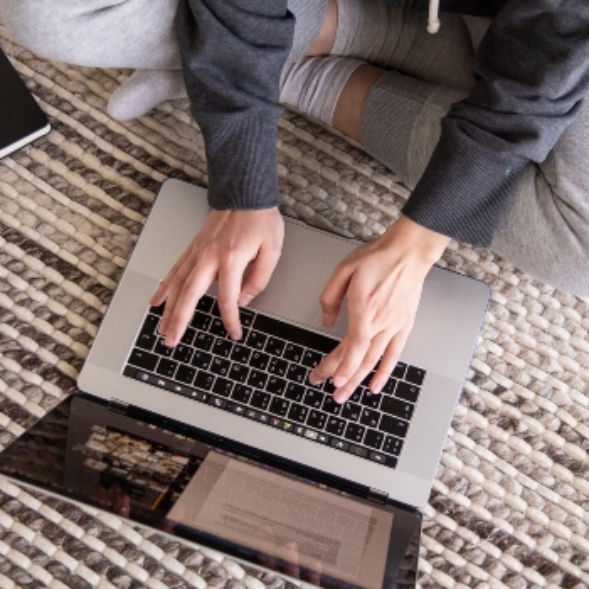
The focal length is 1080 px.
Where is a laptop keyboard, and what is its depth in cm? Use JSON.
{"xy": [275, 381], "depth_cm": 100.7}
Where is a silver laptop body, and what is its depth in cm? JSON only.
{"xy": [300, 308], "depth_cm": 102.9}
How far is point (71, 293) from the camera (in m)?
1.103
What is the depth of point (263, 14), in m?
0.966
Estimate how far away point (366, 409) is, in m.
1.005
